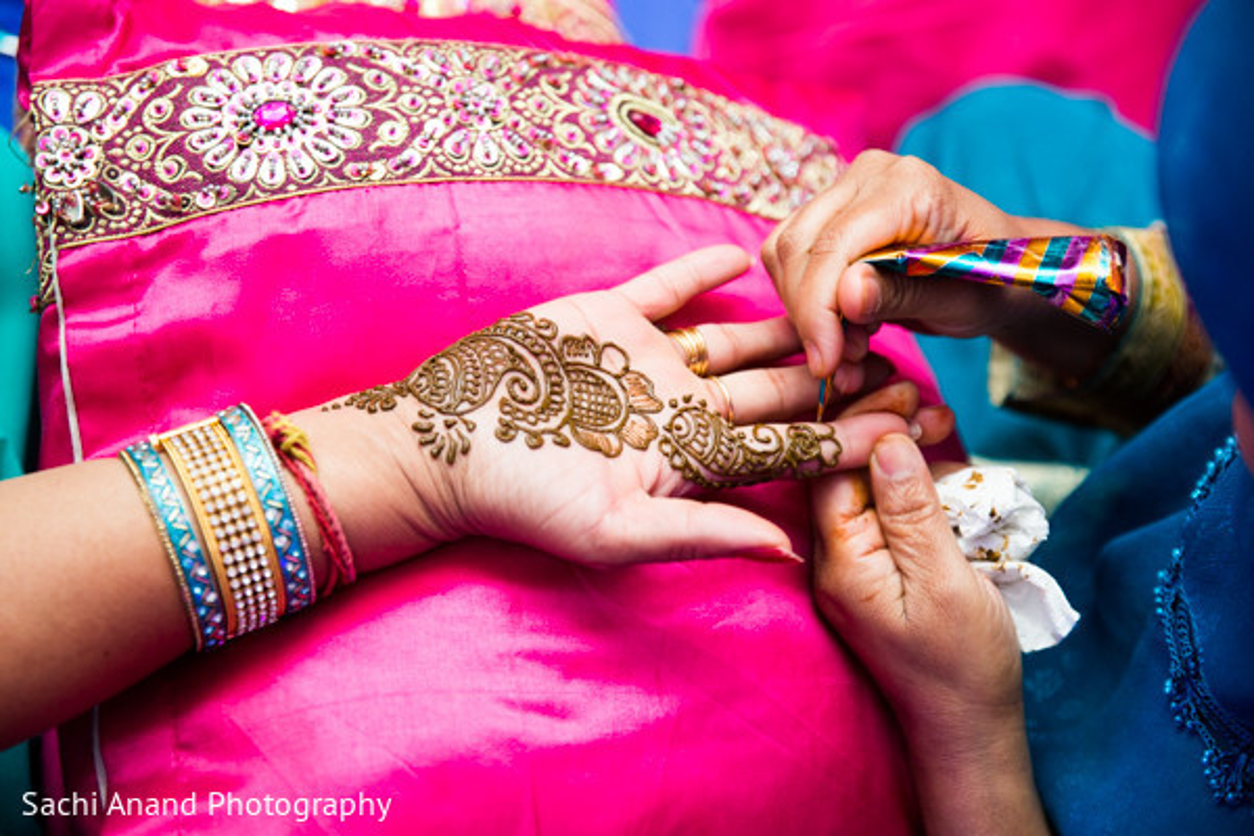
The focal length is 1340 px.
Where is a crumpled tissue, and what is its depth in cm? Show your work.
Location: (1008, 548)
Edge pixels: (966, 469), (1056, 642)
Apparent size = √((1056 - 966)² + (642 - 469)²) = 195 px
True size ≈ 6.5 cm
Depth = focal length · true size / apparent size = 1340 · 6.5 / 195 = 44.7 cm
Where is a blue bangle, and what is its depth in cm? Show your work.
Location: (272, 504)
Edge pixels: (239, 406), (308, 605)
Apparent size = √((308 - 239)² + (605 - 406)²) = 211 px
True size ≈ 6.1 cm
Depth = focal length · true size / apparent size = 1340 · 6.1 / 211 = 38.7 cm
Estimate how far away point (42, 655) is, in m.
0.366
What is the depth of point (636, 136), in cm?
50.4
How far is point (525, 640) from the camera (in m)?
0.407
